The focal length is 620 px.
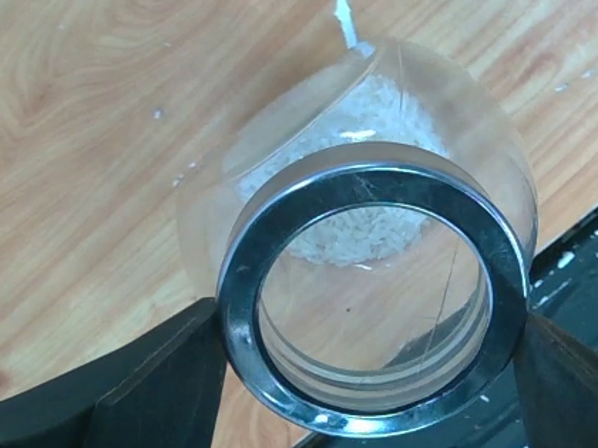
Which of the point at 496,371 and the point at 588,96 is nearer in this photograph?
the point at 496,371

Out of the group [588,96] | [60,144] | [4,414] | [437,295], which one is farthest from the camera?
[60,144]

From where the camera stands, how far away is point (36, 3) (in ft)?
0.721

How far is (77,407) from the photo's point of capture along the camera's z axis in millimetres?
87

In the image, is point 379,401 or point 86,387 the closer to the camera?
point 86,387

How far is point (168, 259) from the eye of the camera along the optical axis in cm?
25.0

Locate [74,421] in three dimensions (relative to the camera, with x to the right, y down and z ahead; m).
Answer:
(-0.028, 0.025, 0.081)

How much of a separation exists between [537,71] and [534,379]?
0.129m

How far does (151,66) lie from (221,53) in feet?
0.082

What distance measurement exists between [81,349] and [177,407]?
168mm

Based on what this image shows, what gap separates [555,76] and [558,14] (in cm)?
2.1

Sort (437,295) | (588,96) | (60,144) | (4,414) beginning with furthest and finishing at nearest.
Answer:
1. (60,144)
2. (588,96)
3. (437,295)
4. (4,414)

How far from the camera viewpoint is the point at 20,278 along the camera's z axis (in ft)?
0.848

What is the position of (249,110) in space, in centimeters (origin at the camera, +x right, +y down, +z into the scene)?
(-1.7, -4.1, 22.6)

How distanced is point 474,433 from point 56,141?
21.1 centimetres

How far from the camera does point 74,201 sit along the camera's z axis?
244 mm

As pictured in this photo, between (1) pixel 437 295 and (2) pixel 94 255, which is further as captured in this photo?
(2) pixel 94 255

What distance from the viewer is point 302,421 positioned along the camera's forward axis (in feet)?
0.453

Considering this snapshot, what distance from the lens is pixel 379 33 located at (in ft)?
0.696

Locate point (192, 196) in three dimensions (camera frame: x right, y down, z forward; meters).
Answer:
(-0.039, -0.010, 0.239)

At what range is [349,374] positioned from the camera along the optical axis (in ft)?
0.449

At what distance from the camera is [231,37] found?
0.217 metres

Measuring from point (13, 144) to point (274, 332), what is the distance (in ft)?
0.499
